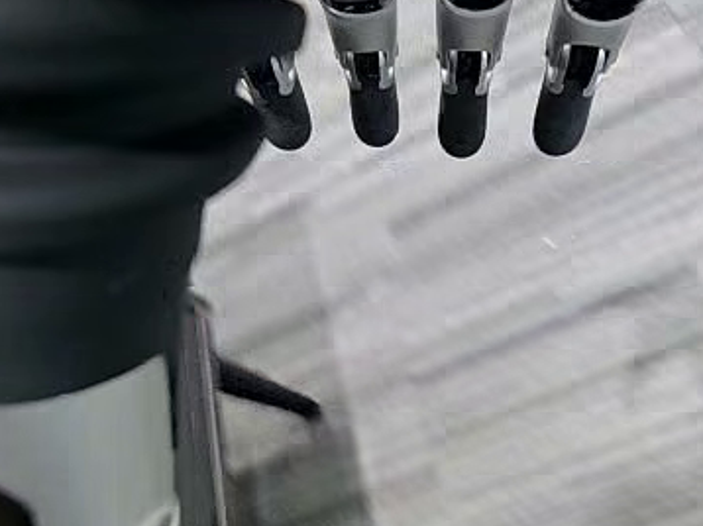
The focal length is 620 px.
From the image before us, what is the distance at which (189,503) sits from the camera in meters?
0.44

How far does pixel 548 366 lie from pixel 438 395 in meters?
0.13

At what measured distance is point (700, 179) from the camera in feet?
2.09

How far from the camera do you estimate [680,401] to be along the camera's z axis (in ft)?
1.85

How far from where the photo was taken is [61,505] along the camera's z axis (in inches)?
2.91

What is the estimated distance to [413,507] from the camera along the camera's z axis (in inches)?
25.95

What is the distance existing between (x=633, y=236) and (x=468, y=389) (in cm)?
24.7

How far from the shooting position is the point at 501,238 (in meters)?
0.73

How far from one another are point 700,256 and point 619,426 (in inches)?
7.71

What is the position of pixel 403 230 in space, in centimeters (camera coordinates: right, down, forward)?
(7.0, -4.3, 81.4)

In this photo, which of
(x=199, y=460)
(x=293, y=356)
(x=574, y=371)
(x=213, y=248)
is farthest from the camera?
(x=213, y=248)

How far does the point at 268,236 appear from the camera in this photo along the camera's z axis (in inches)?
37.20

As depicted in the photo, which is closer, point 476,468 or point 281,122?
point 281,122

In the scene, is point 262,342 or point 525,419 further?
point 262,342

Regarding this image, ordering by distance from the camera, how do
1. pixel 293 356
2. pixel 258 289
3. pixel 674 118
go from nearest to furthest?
pixel 674 118, pixel 293 356, pixel 258 289

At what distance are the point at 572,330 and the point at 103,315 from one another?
63.6cm

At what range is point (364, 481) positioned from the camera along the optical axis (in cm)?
70.1

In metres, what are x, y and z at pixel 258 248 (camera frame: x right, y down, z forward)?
(-0.137, -0.022, 0.948)

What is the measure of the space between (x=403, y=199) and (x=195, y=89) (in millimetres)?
778

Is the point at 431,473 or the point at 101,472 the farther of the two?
the point at 431,473

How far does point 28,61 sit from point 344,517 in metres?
0.71

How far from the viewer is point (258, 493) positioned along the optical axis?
774 millimetres

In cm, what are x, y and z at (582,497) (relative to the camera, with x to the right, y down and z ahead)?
(22.4, 22.8, 57.5)
